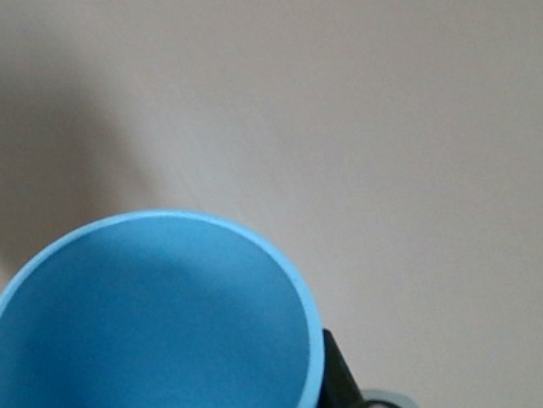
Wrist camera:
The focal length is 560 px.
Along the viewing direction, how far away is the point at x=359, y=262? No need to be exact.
Somewhere near 14 inches.
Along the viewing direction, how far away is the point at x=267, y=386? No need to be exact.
Somewhere near 7 inches.
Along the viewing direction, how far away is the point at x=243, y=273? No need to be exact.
Somewhere near 6 inches.
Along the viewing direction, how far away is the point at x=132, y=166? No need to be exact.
Somewhere near 12 inches.
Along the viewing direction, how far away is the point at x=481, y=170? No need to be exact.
Somewhere near 15 inches.
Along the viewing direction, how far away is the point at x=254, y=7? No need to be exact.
Somewhere near 13 inches.
